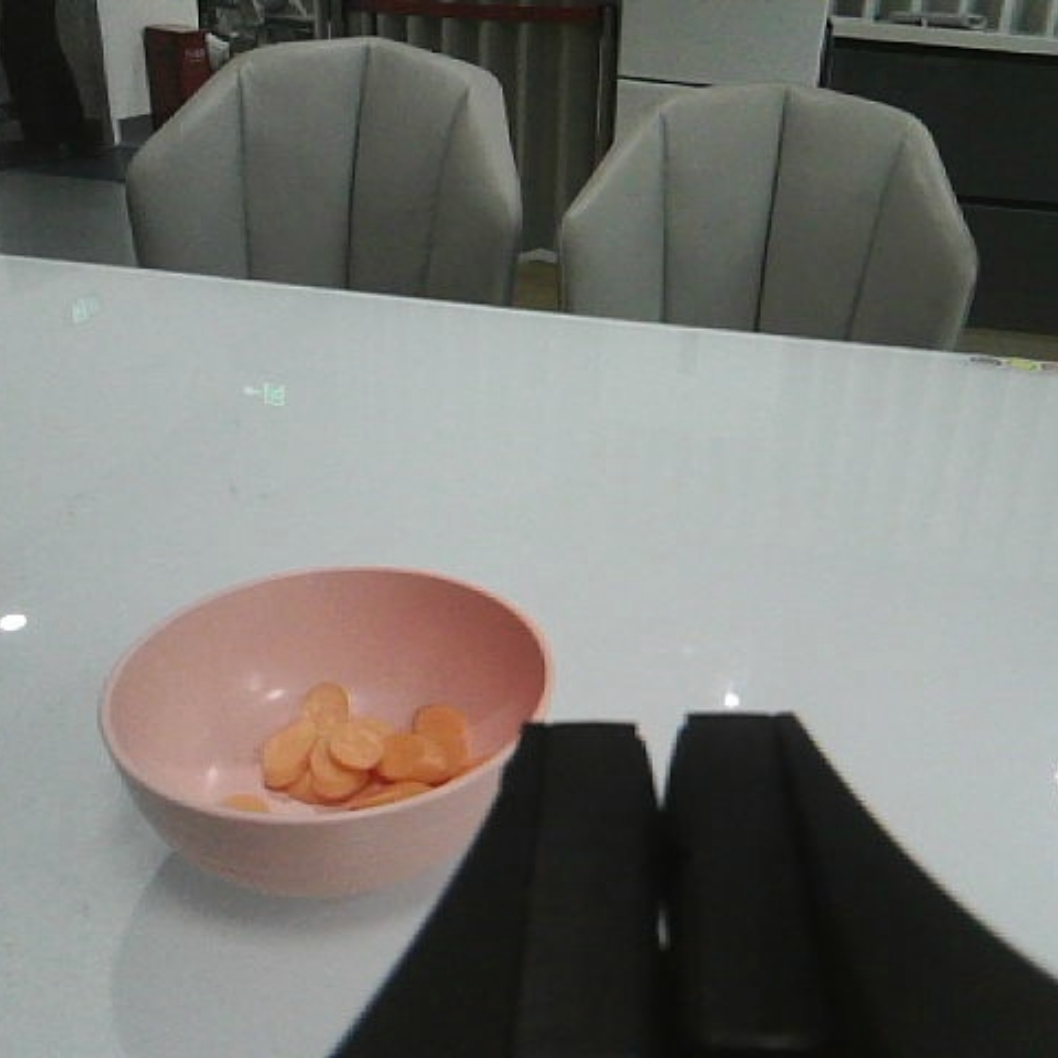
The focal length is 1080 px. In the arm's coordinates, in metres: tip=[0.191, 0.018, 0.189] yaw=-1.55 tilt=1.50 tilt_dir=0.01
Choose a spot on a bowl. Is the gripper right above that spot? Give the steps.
Bowl: at (203, 706)
Where the gripper would land: (663, 800)
Error right in the image ≈ -0.142 m
Error up in the image ≈ 0.205 m
Image right, in the arm's axes = (cos(yaw), sin(yaw)) = (cos(-1.55), sin(-1.55)) = (0.021, -1.000)
Image up, in the arm's axes = (-sin(yaw), cos(yaw)) = (1.000, 0.021)
Move = error right × image right + error up × image up = -0.142 × (0.021, -1.000) + 0.205 × (1.000, 0.021) = (0.202, 0.146) m
Goal = tip + move = (0.191, 0.018) + (0.202, 0.146) = (0.393, 0.164) m
Distance to move = √(0.202² + 0.146²) = 0.249 m
Lined up (within 0.02 m)? 0.249 ≥ 0.02, so no
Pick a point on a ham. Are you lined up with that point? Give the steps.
Ham: at (358, 752)
Where the gripper would land: (663, 800)
Error right in the image ≈ -0.093 m
Error up in the image ≈ 0.202 m
Image right, in the arm's axes = (cos(yaw), sin(yaw)) = (cos(-1.55), sin(-1.55)) = (0.021, -1.000)
Image up, in the arm's axes = (-sin(yaw), cos(yaw)) = (1.000, 0.021)
Move = error right × image right + error up × image up = -0.093 × (0.021, -1.000) + 0.202 × (1.000, 0.021) = (0.200, 0.097) m
Goal = tip + move = (0.191, 0.018) + (0.200, 0.097) = (0.391, 0.115) m
Distance to move = √(0.200² + 0.097²) = 0.222 m
Lined up (within 0.02 m)? 0.222 ≥ 0.02, so no
